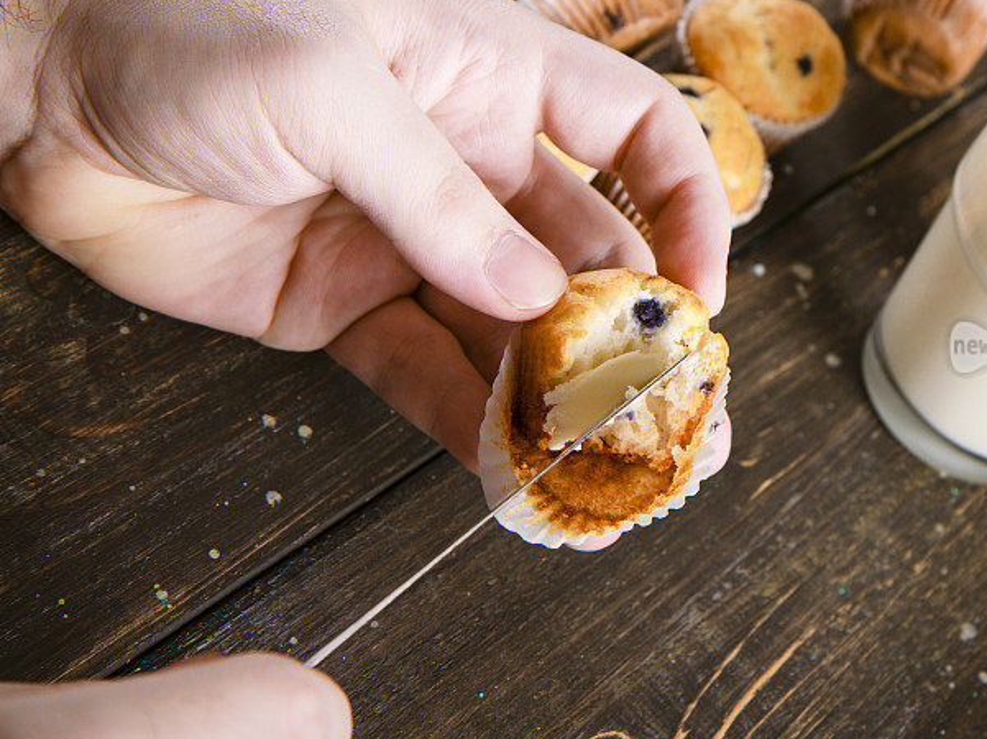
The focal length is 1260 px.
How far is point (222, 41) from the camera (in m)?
0.23
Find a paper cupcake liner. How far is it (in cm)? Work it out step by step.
Pixel: (526, 509)
Opposite edges: (480, 467), (710, 473)
Apparent size = √((710 − 480)² + (473 − 467)²) = 230 px
Physical size ≈ 4.7 cm
Distance from the camera = focal length × physical size / apparent size = 1260 × 4.7 / 230 = 25.7 cm
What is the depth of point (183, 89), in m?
0.23
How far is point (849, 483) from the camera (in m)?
0.32
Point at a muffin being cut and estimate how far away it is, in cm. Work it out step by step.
Pixel: (593, 385)
Opposite edges: (567, 532), (656, 276)
Apparent size = √((656 − 567)² + (532 − 276)²) = 271 px
Physical size ≈ 5.5 cm
Distance from the camera = focal length × physical size / apparent size = 1260 × 5.5 / 271 = 25.6 cm
